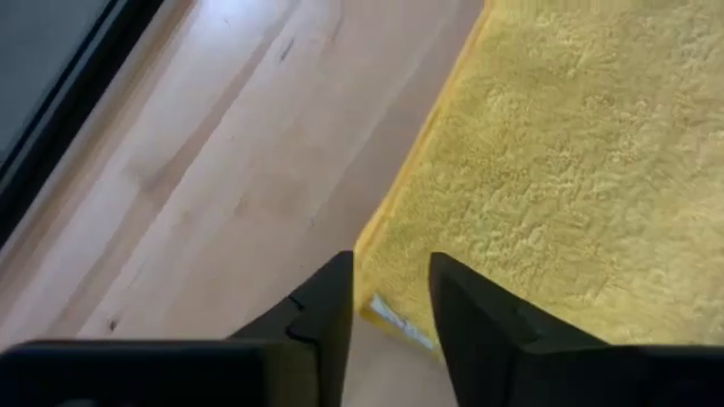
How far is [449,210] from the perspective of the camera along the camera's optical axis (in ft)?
0.584

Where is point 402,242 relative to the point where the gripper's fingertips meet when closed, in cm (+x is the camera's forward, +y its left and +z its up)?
(7.2, -0.8, 0.2)

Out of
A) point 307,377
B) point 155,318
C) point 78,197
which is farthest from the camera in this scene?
point 78,197

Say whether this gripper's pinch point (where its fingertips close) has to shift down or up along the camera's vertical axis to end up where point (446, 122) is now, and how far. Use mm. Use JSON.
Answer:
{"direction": "up", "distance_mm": 62}

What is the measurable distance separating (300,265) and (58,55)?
0.721 feet

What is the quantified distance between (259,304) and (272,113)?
10.7 cm

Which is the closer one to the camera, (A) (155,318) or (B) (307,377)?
(B) (307,377)

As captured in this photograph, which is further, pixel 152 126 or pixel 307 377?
pixel 152 126

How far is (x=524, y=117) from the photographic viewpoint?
0.577 feet

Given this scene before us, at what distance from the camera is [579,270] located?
0.527 feet

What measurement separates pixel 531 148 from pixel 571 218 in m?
0.037

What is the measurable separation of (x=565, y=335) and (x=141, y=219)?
236 millimetres

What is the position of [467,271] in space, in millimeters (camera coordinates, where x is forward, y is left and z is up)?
(91, -26, -16)

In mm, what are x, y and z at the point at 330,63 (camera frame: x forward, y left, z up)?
(206, 19, 81)

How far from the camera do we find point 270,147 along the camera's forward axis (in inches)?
8.18

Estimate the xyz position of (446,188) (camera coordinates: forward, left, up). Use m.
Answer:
(0.180, -0.040, 0.009)

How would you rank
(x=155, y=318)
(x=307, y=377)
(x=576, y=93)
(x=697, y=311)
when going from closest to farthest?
(x=307, y=377) < (x=697, y=311) < (x=576, y=93) < (x=155, y=318)

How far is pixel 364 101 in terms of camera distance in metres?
0.197

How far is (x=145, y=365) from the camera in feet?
0.117

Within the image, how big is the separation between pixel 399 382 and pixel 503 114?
0.138 meters

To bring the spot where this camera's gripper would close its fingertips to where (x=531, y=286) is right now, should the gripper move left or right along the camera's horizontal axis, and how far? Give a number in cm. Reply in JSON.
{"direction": "right", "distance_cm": 6.5}

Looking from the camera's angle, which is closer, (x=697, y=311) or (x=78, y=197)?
(x=697, y=311)

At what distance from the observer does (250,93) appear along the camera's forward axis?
216mm

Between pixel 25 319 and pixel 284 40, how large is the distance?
244 millimetres

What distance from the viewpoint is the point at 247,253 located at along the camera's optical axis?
202mm

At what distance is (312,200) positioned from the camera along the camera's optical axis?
197 millimetres

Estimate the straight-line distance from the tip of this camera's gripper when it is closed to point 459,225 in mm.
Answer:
76
